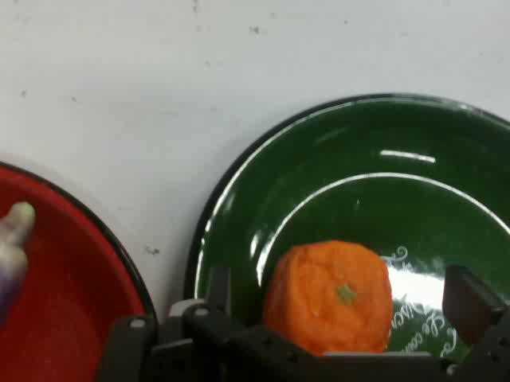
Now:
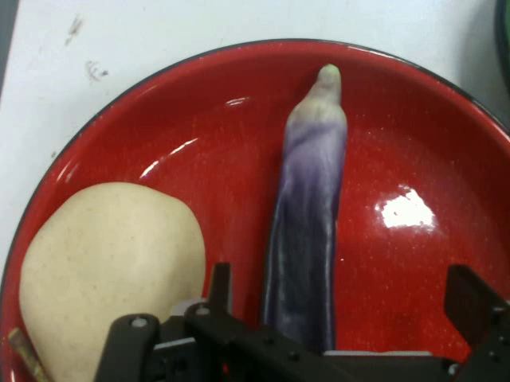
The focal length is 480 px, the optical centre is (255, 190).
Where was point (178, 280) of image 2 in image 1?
out of view
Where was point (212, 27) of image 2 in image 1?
out of view
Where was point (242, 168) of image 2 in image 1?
out of view
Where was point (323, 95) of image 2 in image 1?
[5, 235]
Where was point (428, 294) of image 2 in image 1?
out of view
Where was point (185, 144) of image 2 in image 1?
out of view
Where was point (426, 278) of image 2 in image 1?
out of view
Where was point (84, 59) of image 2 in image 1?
out of view
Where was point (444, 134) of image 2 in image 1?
[114, 308]
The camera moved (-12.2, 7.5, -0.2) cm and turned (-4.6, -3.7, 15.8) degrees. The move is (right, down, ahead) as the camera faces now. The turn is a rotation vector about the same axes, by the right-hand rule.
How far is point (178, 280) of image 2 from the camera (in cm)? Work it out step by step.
Same point in image 1: out of view, so can't triangulate
Estimated depth ≈ 18.7 cm
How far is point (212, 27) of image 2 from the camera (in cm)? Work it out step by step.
Same point in image 1: out of view, so can't triangulate
Estimated depth ≈ 28.9 cm
